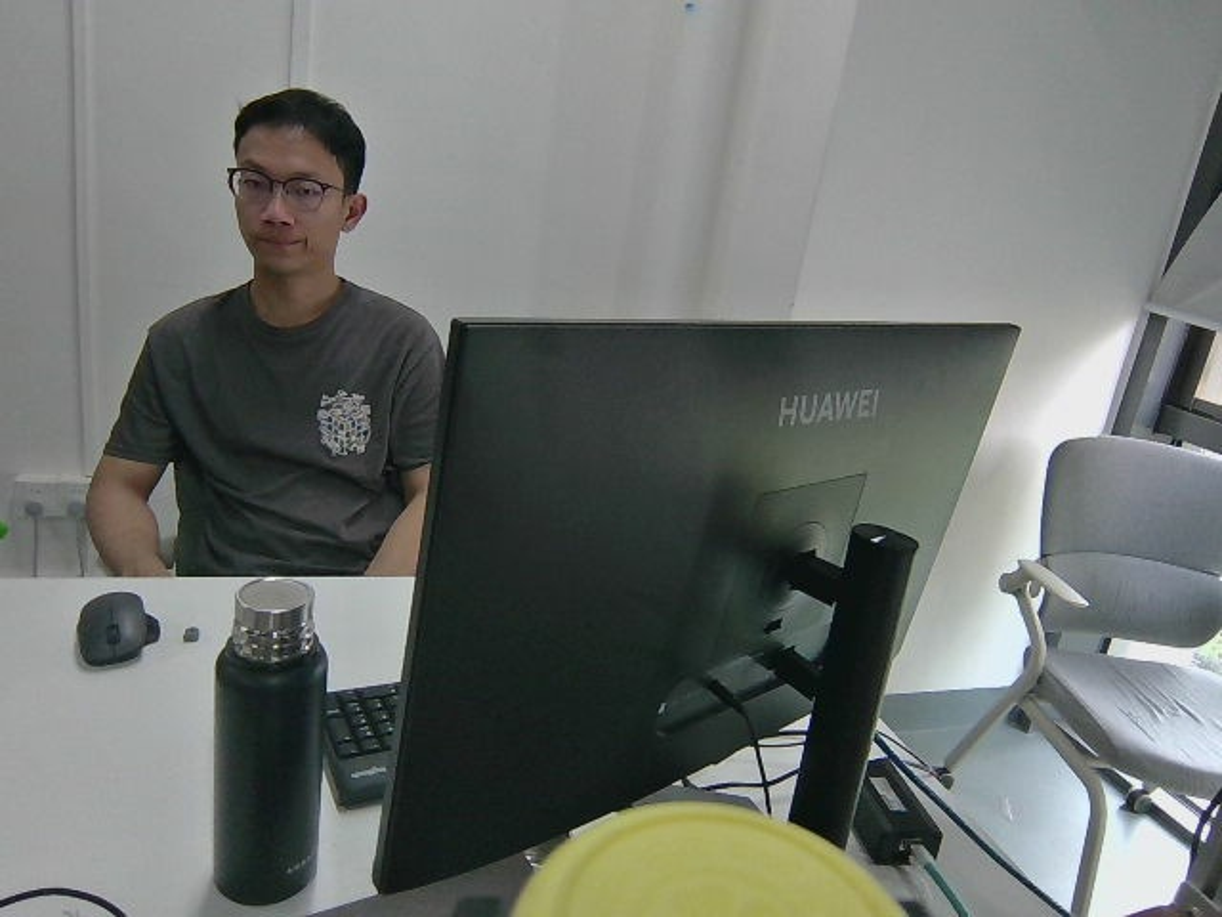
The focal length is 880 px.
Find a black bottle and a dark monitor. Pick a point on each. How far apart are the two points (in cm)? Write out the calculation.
Black bottle: at (273, 658), depth: about 56.6 cm
Dark monitor: at (638, 476), depth: about 45.5 cm
Gap across the image: about 26.0 cm
Depth gap = 56.6 - 45.5 = 11.1 cm
Straight-line distance = sqrt(gap across the image^2 + depth gap^2) = sqrt(26.0^2 + 11.1^2) = 28.3 cm
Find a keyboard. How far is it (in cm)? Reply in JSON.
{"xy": [358, 715], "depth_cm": 79.6}
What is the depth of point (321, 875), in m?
0.643
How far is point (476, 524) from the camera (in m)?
0.401
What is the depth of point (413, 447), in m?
1.396
